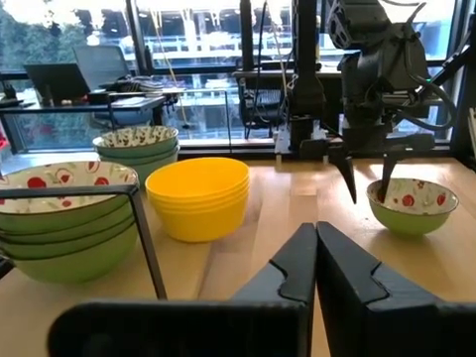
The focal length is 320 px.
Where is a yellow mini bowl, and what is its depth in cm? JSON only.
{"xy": [194, 179], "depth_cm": 42.5}
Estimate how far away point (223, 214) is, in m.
0.356
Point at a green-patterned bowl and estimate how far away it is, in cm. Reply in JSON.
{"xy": [84, 266], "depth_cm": 27.5}
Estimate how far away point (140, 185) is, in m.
0.461
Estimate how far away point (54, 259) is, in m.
0.261
